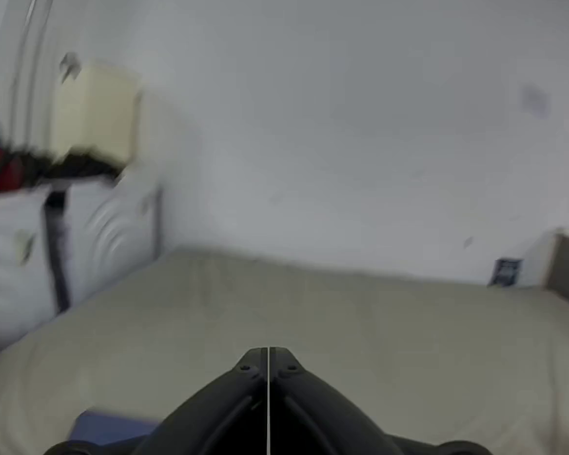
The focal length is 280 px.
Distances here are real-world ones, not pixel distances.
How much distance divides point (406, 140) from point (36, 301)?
1.560 meters

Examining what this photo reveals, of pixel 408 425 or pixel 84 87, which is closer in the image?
pixel 408 425

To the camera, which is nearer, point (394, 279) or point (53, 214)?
point (53, 214)

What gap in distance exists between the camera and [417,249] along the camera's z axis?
4.049 feet

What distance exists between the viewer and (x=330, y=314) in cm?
87.6

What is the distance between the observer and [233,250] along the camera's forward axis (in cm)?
137.3

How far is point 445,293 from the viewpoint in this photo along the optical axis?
113.2 cm

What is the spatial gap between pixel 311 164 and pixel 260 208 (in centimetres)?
31.9

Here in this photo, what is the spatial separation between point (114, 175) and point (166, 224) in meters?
0.492

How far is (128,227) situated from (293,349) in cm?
87.5

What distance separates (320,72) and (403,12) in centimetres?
56.2

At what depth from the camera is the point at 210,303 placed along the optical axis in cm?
85.0

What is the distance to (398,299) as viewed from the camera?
1.037 metres

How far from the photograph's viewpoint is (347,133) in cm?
119.2

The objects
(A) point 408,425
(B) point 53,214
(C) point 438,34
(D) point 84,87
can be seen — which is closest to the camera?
(A) point 408,425

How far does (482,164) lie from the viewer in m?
1.113

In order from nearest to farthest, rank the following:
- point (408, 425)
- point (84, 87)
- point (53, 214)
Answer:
point (408, 425) < point (53, 214) < point (84, 87)

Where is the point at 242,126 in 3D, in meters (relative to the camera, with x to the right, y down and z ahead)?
(-0.196, -0.482, 1.255)

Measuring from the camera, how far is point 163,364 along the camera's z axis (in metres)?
0.536

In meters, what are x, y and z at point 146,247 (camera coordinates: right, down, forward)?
(-0.675, 0.095, 1.241)

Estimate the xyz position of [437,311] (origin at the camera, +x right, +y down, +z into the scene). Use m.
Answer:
(0.597, 0.323, 0.945)

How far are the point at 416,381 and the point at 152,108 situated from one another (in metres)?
1.632

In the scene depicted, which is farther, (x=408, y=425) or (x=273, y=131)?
(x=273, y=131)
